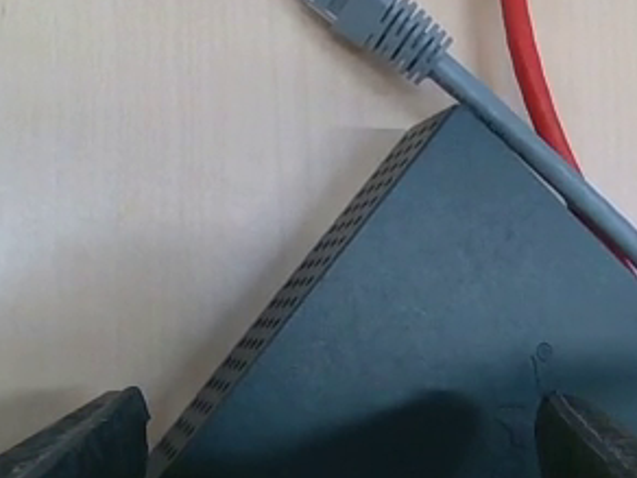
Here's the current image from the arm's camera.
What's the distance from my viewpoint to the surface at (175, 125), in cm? Looks like 17.3 centimetres.
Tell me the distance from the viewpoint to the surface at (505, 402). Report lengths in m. 0.157 metres or so.
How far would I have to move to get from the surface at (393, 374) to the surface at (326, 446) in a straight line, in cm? Roughly 1.8 centimetres in a straight line.
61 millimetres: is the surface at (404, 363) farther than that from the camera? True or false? true
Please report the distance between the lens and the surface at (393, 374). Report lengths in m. Maybe 0.152 metres.
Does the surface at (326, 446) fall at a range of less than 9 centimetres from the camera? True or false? false
